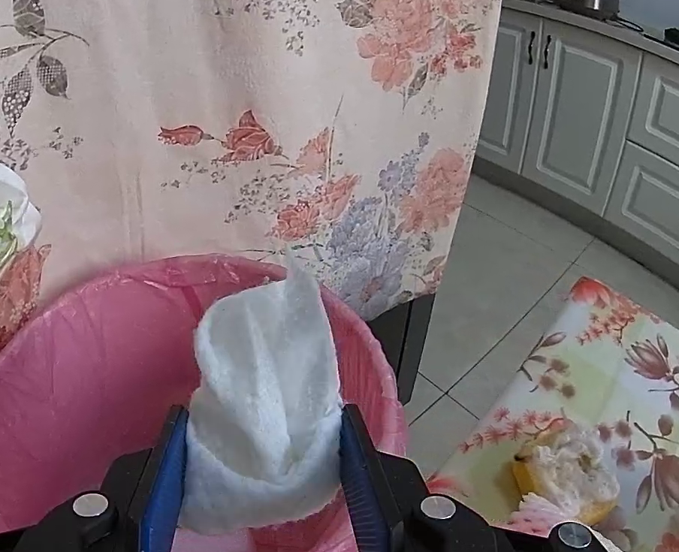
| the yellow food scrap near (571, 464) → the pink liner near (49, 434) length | 34.1 centimeters |
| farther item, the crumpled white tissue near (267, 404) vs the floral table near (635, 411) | The floral table |
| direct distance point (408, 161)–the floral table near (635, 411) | 35.3 centimeters |
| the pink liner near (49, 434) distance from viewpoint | 25.9 centimeters |
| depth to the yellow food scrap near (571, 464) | 23.9 centimeters |
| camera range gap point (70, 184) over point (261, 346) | 16.2 centimeters |
